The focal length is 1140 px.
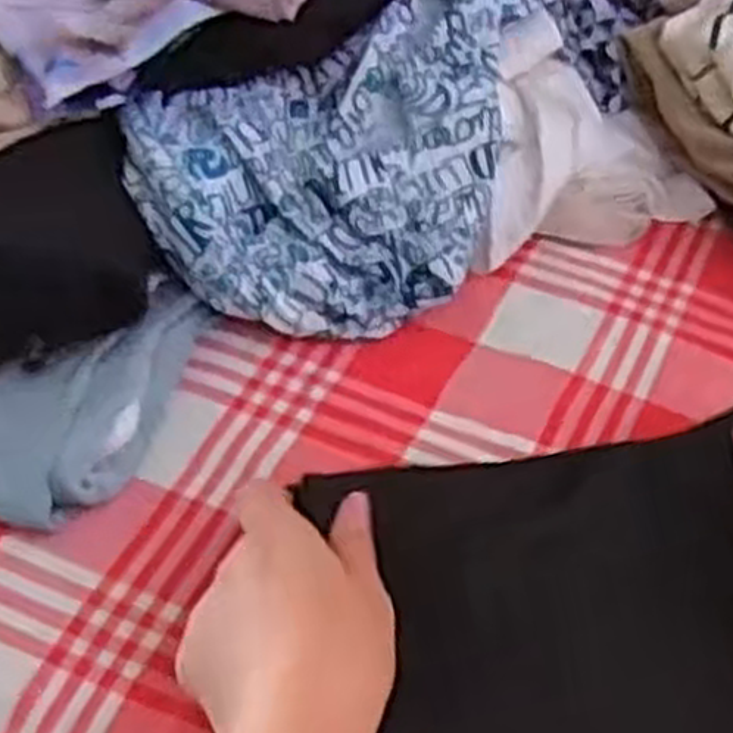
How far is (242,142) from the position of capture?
24.20 inches

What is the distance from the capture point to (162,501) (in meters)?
0.54

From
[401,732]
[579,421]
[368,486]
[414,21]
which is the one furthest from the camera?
[414,21]

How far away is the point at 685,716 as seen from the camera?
440 mm

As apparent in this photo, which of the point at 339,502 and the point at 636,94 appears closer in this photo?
the point at 339,502

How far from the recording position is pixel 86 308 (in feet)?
1.87

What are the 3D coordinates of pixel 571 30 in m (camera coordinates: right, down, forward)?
(0.126, -0.204, 0.702)

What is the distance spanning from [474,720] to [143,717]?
137 mm

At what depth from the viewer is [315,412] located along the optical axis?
56.8cm

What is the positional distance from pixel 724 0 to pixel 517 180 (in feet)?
0.51

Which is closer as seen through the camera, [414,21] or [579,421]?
[579,421]

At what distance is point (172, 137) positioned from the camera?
2.005 feet

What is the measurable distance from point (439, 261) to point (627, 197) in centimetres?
13.1

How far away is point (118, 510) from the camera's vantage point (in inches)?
20.97

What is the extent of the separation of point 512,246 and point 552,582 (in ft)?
0.73

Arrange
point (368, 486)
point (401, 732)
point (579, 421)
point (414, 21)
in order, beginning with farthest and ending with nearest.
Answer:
1. point (414, 21)
2. point (579, 421)
3. point (368, 486)
4. point (401, 732)

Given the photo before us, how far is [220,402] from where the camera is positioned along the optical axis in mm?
573

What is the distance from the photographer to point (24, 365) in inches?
22.46

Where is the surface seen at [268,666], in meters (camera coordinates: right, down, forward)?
(-0.035, 0.108, 0.407)

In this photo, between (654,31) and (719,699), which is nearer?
(719,699)

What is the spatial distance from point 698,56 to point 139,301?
1.094 feet

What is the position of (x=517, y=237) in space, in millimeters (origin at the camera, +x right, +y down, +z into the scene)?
(83, -70, 627)

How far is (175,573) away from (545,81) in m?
0.35
